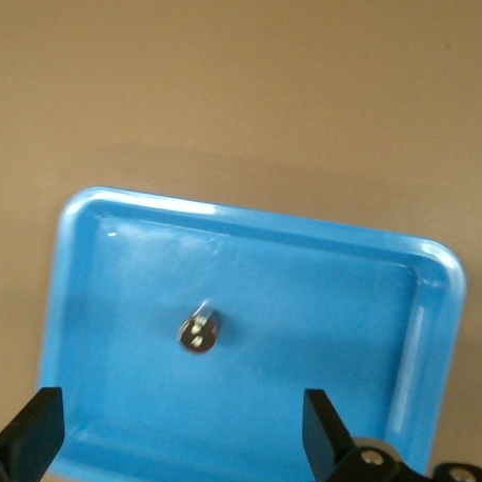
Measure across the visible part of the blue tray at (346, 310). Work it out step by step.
Actual size ≈ 33.4 cm
Opposite edges: (47, 331), (442, 392)
Size in the image = √((442 - 47)² + (392 - 331)²) = 400 px
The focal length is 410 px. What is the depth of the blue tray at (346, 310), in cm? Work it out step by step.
Distance from the camera = focal length · actual size / size in the image = 410 · 33.4 / 400 = 34.2 cm
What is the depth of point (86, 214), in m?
0.354
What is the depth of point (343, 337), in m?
0.356
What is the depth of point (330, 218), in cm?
35.2
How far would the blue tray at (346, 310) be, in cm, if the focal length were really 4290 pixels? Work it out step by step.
Distance from the camera = focal length · actual size / size in the image = 4290 · 33.4 / 400 = 358.2 cm
